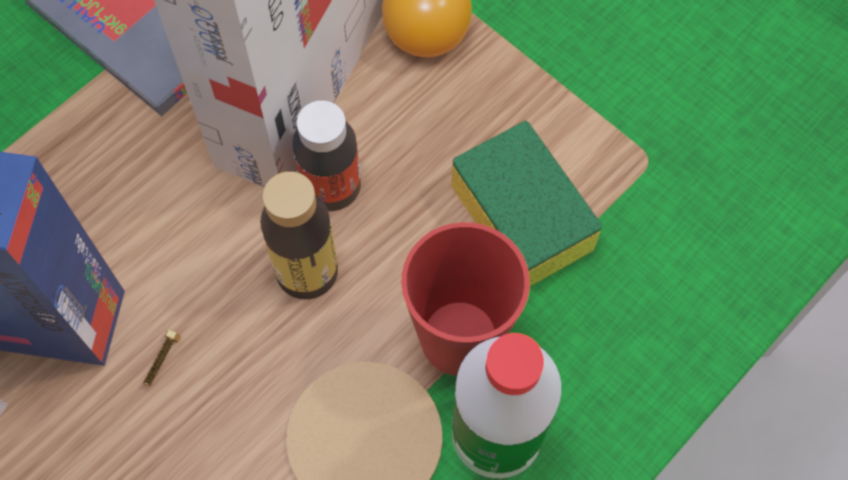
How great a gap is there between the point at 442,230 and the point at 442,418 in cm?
13.6

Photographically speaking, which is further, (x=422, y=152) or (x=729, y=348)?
(x=422, y=152)

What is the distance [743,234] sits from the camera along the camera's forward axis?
0.797 meters

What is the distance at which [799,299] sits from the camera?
77.8 centimetres

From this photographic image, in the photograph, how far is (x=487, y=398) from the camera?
61.9 centimetres

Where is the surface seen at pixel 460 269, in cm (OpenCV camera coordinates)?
(2.3, 1.9, 73.1)

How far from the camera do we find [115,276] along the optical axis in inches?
29.64

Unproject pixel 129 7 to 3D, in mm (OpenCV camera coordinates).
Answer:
(-217, -171, 851)

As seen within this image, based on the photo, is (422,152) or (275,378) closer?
(275,378)

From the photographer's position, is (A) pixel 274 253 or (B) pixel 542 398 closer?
(B) pixel 542 398

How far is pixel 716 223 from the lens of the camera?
80.0 cm

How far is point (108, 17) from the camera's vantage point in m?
0.847

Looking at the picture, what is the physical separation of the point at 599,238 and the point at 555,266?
0.045 meters

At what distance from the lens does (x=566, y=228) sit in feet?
2.473

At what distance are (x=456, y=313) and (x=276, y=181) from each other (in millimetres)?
164

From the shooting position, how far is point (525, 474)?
2.398ft

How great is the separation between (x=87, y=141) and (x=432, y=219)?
0.831ft
